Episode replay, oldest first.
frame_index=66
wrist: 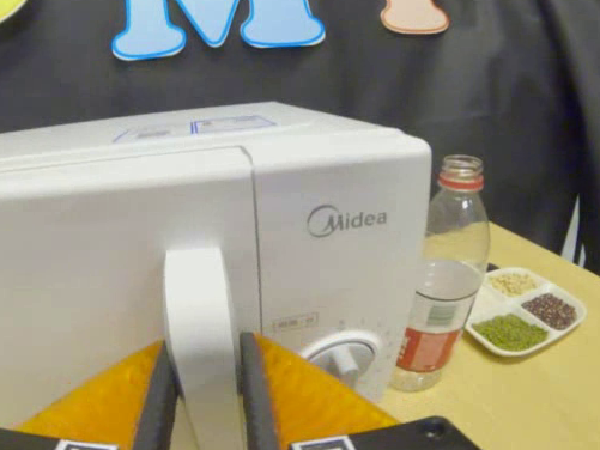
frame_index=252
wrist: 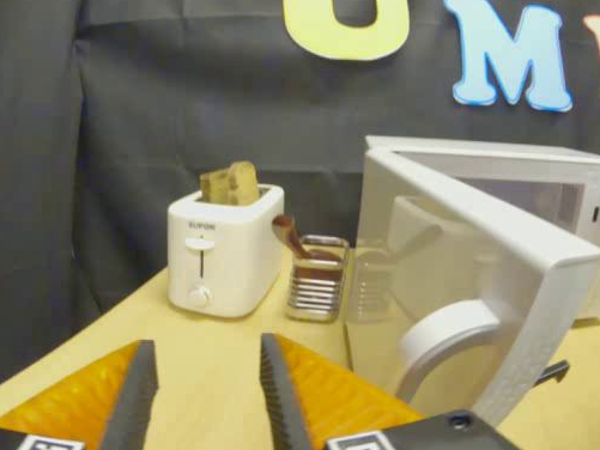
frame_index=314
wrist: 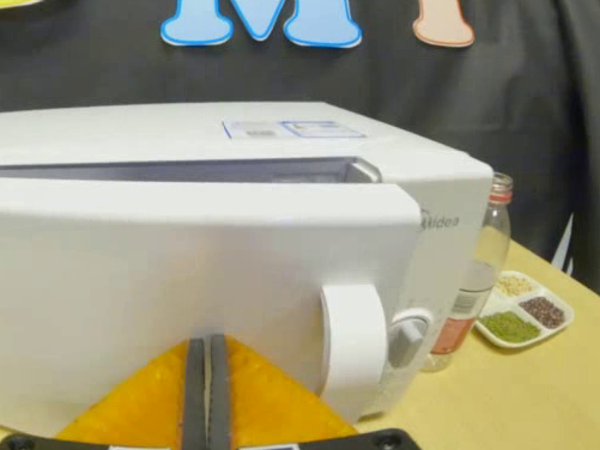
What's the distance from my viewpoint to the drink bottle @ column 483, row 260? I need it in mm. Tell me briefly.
The depth is 319 millimetres.
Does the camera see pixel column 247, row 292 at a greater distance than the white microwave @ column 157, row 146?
No.
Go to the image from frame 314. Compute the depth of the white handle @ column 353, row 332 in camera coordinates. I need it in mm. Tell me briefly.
Close to 143 millimetres.
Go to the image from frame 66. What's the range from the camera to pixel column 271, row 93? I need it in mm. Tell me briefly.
Somewhere near 620 millimetres.
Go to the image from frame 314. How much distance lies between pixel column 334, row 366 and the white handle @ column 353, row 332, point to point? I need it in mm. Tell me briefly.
My estimate is 17 millimetres.
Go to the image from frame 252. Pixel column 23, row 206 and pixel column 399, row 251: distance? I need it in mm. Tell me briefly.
The distance is about 765 millimetres.
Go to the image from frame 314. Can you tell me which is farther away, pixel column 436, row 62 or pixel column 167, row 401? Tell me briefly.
My answer is pixel column 436, row 62.
